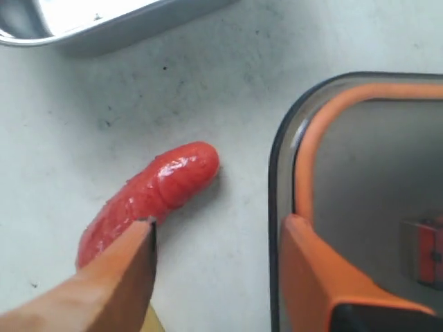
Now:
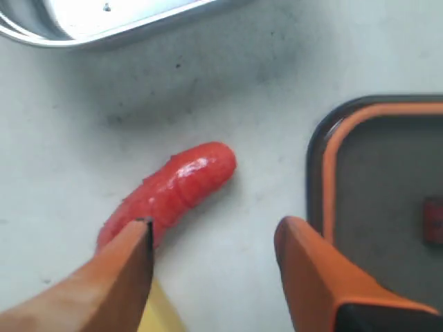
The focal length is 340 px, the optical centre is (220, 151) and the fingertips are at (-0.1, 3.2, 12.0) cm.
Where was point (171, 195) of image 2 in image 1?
[150, 195]
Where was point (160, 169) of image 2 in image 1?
[144, 170]
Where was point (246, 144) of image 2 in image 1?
[233, 145]
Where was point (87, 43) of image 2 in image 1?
[64, 38]
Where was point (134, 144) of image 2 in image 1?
[121, 146]
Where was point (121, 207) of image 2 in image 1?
[104, 209]
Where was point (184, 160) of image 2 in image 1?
[166, 160]
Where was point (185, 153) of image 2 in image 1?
[168, 152]
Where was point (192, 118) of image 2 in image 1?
[178, 120]
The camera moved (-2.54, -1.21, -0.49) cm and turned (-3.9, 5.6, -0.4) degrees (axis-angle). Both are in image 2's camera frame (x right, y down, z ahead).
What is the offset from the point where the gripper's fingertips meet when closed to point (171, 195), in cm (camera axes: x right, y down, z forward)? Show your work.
Same point in image 1: (150, 195)
Lens distortion: small
With the camera's turn undone = (150, 195) rotated by (3.9, -5.6, 0.4) degrees = (115, 172)
Shift in x = 115 - 171 = -56 px
Pixels from centre = 115 - 220 = -105 px
Depth = (focal length * move right - pixels from centre * move ahead) / shift = (340 * (-2.54) - (-105) * (-0.49)) / (-56) = (-863.6 - 51.45) / (-56) = -915.05 / (-56) = 16.3 cm
Right of the camera = (x - centre x) * depth / focal length = (171 - 220) * 16.3 / 340 = -2.3 cm
Down from the camera = (y - centre y) * depth / focal length = (195 - 151) * 16.3 / 340 = 2.1 cm
Offset = (right, down, depth) - fingertips = (-2.3, 2.1, 16.3) - (-0.1, 3.2, 12.0) = (-2.2, -1.1, 4.3) cm
Between the fingers? no
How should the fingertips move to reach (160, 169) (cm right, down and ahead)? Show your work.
Same point in image 1: (144, 170)
Lens distortion: small
With the camera's turn undone = (144, 170) rotated by (3.9, -5.6, 0.4) degrees = (108, 146)
Shift in x = 108 - 160 = -52 px
Pixels from centre = 108 - 220 = -112 px
Depth = (focal length * move right - pixels from centre * move ahead) / shift = (340 * (-2.54) - (-112) * (-0.49)) / (-52) = (-863.6 - 54.88) / (-52) = -918.48 / (-52) = 17.7 cm
Right of the camera = (x - centre x) * depth / focal length = (160 - 220) * 17.7 / 340 = -3.1 cm
Down from the camera = (y - centre y) * depth / focal length = (169 - 151) * 17.7 / 340 = 0.9 cm
Offset = (right, down, depth) - fingertips = (-3.1, 0.9, 17.7) - (-0.1, 3.2, 12.0) = (-3.0, -2.3, 5.7) cm
Between the fingers? no
